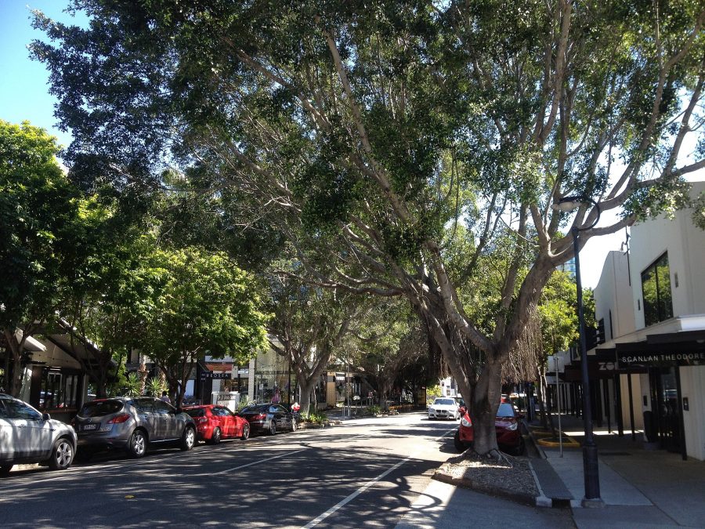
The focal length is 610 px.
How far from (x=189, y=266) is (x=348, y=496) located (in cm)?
1501

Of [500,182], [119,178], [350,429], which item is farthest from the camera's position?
[350,429]

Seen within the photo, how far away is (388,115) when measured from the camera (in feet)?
44.7

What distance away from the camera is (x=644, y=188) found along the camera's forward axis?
11211mm

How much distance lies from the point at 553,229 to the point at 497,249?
4.55 metres

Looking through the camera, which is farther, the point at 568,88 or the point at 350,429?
the point at 350,429

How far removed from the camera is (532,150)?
11758 millimetres

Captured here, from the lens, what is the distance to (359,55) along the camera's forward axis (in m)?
14.4

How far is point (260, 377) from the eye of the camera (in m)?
53.5

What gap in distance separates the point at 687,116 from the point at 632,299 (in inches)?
505

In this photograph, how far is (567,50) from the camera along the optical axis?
13227 millimetres

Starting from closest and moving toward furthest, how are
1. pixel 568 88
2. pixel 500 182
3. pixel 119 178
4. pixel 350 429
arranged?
pixel 500 182
pixel 568 88
pixel 119 178
pixel 350 429

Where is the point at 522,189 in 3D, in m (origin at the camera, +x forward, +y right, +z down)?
(11.09, 3.07, -1.36)

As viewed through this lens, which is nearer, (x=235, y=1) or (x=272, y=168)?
(x=235, y=1)

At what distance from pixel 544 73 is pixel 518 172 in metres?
3.96

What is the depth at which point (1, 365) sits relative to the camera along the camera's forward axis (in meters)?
24.0

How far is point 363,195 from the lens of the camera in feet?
46.0

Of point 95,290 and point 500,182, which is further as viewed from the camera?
point 95,290

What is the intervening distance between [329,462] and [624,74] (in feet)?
37.0

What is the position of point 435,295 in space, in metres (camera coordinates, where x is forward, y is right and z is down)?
(15.91, 2.16, 0.79)

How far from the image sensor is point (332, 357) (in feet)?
144

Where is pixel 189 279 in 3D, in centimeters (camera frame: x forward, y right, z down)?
(2380, -631, 58)

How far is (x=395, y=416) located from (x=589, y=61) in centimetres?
3647
